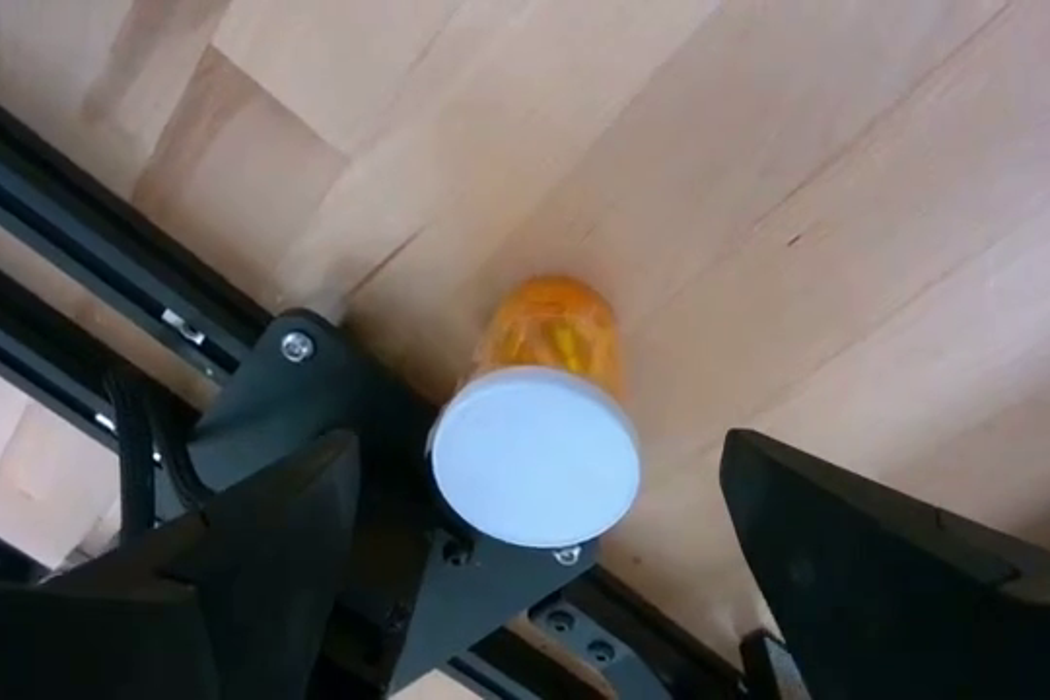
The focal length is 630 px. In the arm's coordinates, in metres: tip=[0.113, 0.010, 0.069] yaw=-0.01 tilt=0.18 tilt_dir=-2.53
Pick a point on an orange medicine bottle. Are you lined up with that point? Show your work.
Orange medicine bottle: pixel (537, 419)
Going straight down, the gripper lands at: (546, 402)
Gap right in the picture ≈ -0.001 m
Gap up in the picture ≈ -0.004 m
Picture right, in the arm's axes = (cos(yaw), sin(yaw)) = (cos(-0.01), sin(-0.01)) = (1.000, -0.010)
Picture up, in the arm's axes = (-sin(yaw), cos(yaw)) = (0.010, 1.000)
Move = gap right * picture right + gap up * picture up = -0.001 * (1.000, -0.010) + (-0.004) * (0.010, 1.000) = (-0.001, -0.004) m
Goal = tip + move = (0.113, 0.010) + (-0.001, -0.004) = (0.112, 0.006) m
Length of the move = sqrt((-0.001)^2 + (-0.004)^2) = 0.004 m
Lined up (within 0.02 m)? 0.004 < 0.02, so yes
